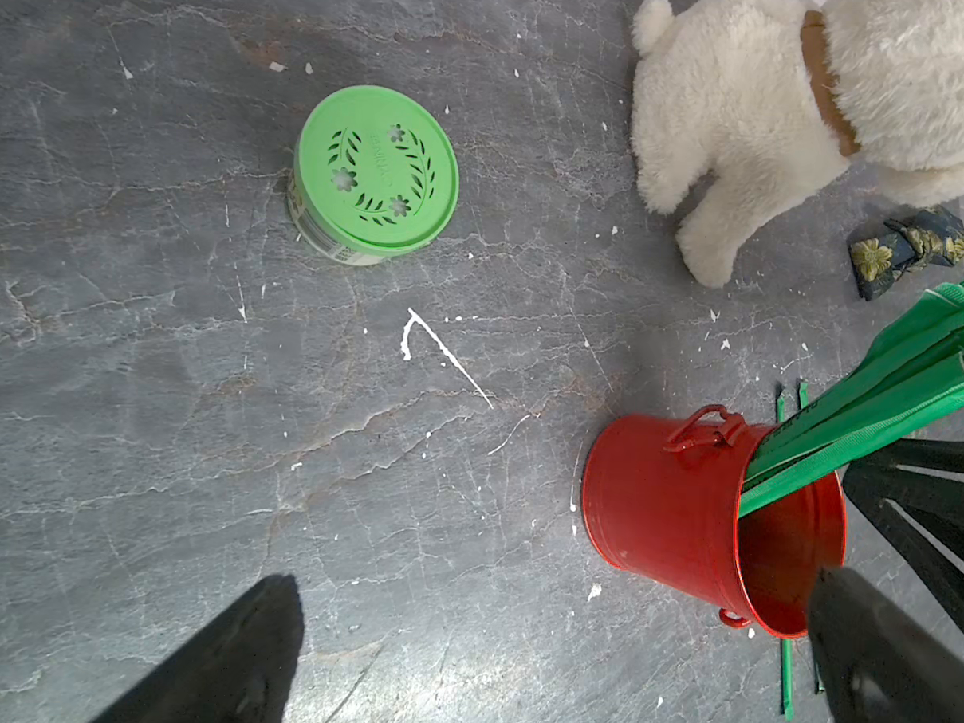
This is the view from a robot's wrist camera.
Question: Horizontal direction for moving the green-lidded jar to the white plush dog? (left/right)
Answer: Right

Question: After the gripper moves 5.7 inches in its pointing direction, are the fingertips beyond the point level with the white plush dog? (Y/N)
Answer: N

